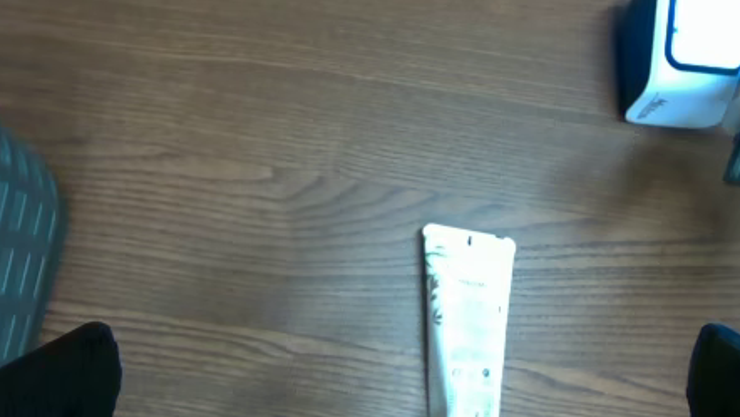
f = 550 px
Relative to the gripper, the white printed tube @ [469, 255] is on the right.
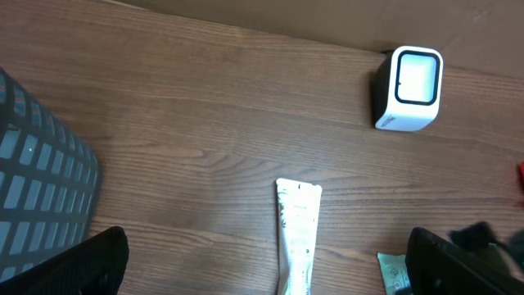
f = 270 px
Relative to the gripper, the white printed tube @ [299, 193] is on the right.
